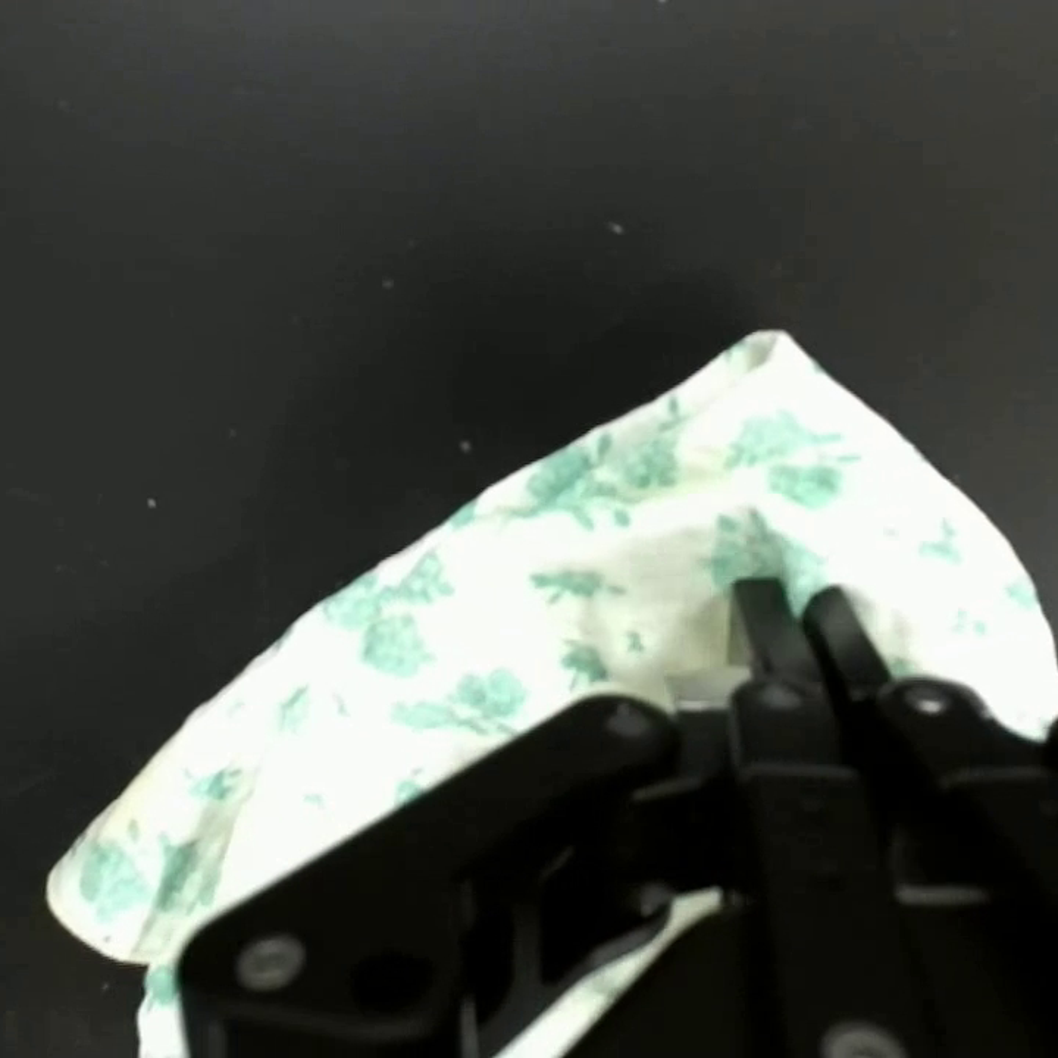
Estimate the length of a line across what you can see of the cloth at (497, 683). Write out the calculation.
Physical span ~ 17.4 cm
Edge pixels: (77, 840), (974, 506)
Span in the image = sqrt((974 - 77)**2 + (840 - 506)**2) = 957 px
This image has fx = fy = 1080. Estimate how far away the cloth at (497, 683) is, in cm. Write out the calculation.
Depth = focal length * physical span / span in the image = 1080 * 17.4 / 957 = 19.6 cm
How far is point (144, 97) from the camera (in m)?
0.164
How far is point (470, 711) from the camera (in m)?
0.189
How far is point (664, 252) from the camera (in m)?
0.180
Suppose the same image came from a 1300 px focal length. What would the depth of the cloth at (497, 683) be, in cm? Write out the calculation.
Depth = focal length * physical span / span in the image = 1300 * 17.4 / 957 = 23.6 cm
